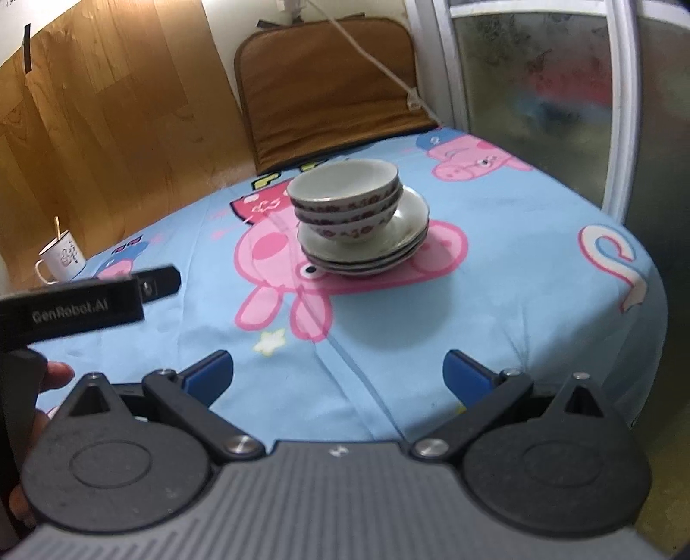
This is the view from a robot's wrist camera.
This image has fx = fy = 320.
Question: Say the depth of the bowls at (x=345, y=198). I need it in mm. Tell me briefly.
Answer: 224 mm.

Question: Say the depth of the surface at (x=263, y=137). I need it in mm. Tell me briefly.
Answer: 598 mm.

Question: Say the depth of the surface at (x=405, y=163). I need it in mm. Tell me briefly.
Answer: 433 mm.

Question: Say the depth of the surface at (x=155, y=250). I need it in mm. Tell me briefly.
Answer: 441 mm.

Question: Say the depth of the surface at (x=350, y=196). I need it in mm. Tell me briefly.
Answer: 223 mm.

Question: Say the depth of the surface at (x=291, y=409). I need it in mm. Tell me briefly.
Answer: 201 mm.

